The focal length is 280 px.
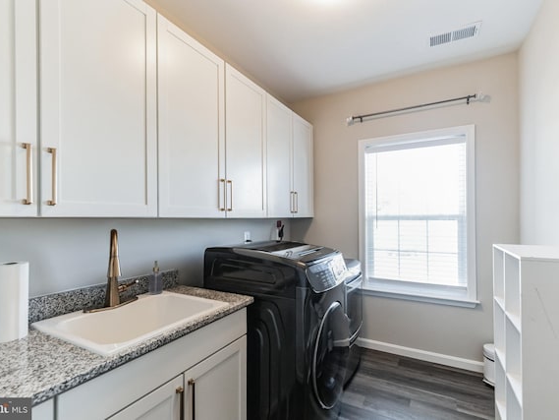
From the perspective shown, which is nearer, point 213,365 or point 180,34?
point 213,365

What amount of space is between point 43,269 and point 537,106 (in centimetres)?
299

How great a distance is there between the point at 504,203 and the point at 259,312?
7.22 feet

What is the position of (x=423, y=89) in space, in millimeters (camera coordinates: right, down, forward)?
(1347, -1127, 2613)

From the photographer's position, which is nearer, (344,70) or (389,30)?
(389,30)

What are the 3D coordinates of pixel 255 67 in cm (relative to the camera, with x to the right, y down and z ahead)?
(-21, -129, 253)

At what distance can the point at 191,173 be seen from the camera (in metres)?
1.56

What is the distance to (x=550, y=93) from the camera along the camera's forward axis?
167 cm

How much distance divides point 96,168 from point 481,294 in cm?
290

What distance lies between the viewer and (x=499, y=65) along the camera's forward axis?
7.65ft

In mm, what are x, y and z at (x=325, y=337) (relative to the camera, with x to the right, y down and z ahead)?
(272, 753, 1646)

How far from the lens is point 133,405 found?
91 centimetres

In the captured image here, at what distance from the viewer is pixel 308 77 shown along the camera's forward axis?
2690 mm

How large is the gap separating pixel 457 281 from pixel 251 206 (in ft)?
6.45

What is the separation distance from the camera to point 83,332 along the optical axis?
1.20 metres

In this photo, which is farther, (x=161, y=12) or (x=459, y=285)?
(x=459, y=285)

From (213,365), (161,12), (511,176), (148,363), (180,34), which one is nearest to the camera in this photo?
(148,363)

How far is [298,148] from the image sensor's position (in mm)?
2808

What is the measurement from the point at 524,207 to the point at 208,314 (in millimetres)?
2426

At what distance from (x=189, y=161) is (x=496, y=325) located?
78.3 inches

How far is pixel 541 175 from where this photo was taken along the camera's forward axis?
1809mm

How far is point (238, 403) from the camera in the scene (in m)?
1.40

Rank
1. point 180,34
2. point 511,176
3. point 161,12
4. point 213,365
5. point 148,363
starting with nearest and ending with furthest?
1. point 148,363
2. point 213,365
3. point 180,34
4. point 161,12
5. point 511,176
